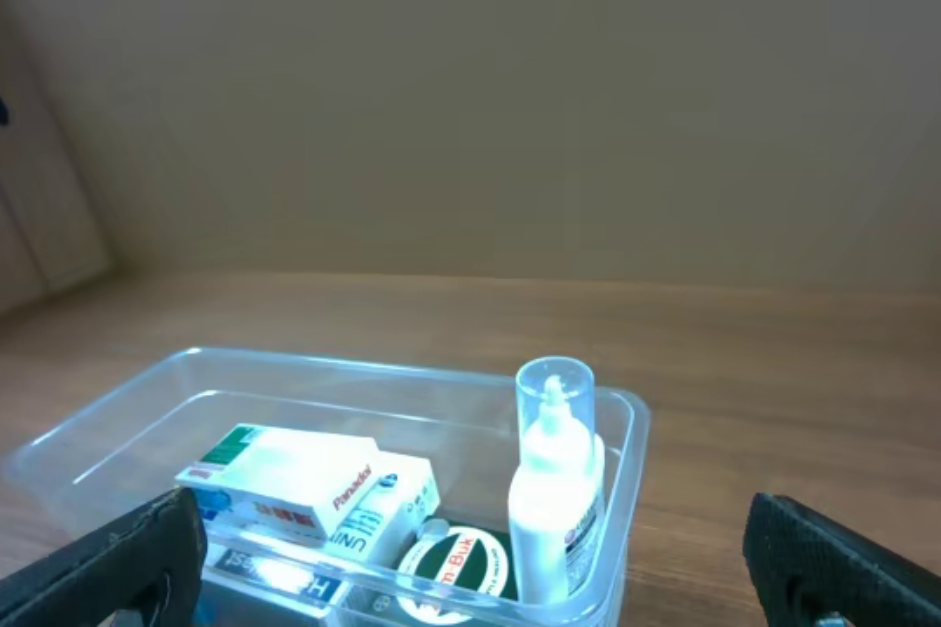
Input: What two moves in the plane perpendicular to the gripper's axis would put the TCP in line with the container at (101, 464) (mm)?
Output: Left 233 millimetres and down 151 millimetres.
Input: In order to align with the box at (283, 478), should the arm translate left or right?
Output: Left.
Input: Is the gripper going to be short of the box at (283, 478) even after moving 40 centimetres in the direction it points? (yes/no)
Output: No.
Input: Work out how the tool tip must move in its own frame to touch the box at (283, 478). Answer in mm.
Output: Left 113 millimetres, down 138 millimetres and forward 168 millimetres.
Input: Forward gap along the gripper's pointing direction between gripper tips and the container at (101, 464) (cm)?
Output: 19.4 centimetres.
